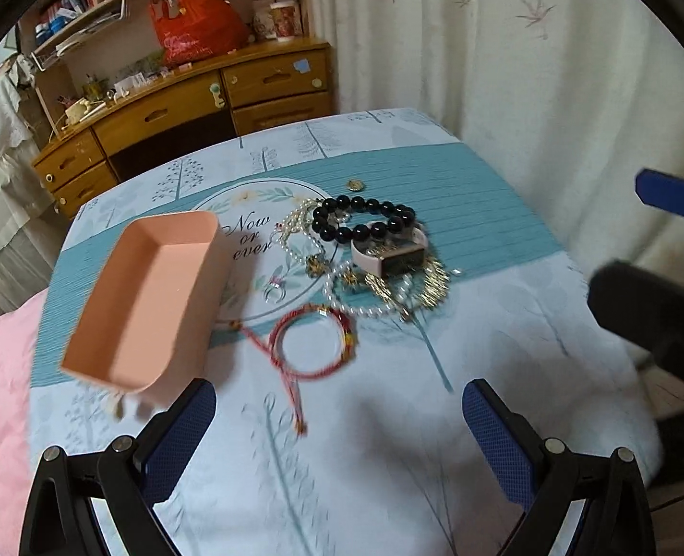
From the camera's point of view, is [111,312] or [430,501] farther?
[111,312]

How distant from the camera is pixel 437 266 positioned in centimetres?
25.2

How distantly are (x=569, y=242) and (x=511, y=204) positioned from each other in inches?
3.39

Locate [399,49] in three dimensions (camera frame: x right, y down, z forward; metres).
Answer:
(0.123, -0.489, 0.482)

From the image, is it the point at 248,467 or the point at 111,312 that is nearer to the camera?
the point at 248,467

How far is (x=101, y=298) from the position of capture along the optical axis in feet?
0.705

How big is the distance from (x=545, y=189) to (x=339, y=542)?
0.416 meters

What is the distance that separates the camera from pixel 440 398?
189 millimetres

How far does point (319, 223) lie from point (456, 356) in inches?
6.45

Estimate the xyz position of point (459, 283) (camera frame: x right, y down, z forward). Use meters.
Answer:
(0.104, 0.003, 0.246)

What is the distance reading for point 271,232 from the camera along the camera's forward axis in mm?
291

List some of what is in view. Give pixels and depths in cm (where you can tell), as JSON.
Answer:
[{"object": "empty peach tray", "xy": [146, 299], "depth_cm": 24.8}, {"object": "pink-strapped watch", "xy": [393, 256], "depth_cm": 23.0}, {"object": "black bead bracelet", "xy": [366, 220]}, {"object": "worktop", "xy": [506, 338], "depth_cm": 21.3}, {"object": "red cord bracelet", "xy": [311, 343]}, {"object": "small gold pendant", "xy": [354, 185], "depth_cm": 32.4}]

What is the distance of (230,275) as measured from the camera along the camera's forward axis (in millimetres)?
262

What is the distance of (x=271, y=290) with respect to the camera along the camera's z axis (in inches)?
9.83

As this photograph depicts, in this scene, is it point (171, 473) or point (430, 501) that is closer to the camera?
point (171, 473)

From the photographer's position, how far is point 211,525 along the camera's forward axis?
0.444 ft

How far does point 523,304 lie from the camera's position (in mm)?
231

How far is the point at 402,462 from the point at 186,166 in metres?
0.473
